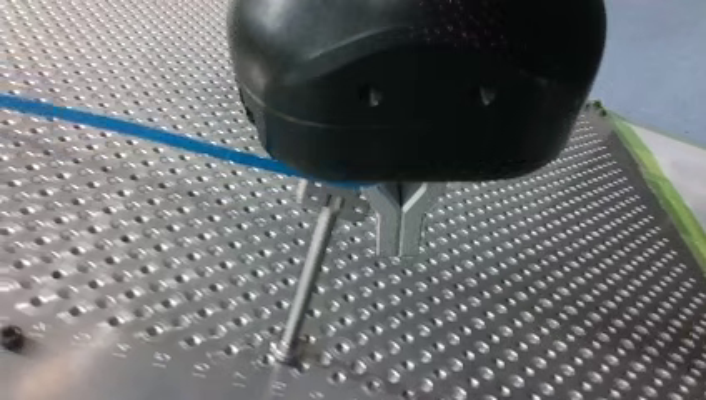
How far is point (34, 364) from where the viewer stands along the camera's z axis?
236 millimetres

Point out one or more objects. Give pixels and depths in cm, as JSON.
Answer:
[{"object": "post", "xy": [307, 279], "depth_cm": 24.8}]

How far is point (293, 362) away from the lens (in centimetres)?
27.8

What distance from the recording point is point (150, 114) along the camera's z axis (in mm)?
427

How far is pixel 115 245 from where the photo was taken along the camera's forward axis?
306 mm

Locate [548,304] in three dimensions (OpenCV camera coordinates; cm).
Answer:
(14.4, 6.7, 38.4)

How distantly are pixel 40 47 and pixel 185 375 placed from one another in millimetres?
369

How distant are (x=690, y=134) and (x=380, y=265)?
705 millimetres

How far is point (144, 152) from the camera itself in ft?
1.26

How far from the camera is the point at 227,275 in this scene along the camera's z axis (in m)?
0.31

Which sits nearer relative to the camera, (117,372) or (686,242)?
(117,372)

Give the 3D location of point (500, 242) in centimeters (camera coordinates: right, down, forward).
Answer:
(12.0, 2.3, 42.9)

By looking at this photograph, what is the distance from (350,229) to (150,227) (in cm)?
14.0

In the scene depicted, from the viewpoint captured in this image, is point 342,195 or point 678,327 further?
point 678,327

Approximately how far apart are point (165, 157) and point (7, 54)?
0.19 metres

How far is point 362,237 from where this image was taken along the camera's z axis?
1.244 feet

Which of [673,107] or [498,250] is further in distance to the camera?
[673,107]

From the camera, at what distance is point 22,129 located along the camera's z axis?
1.193ft
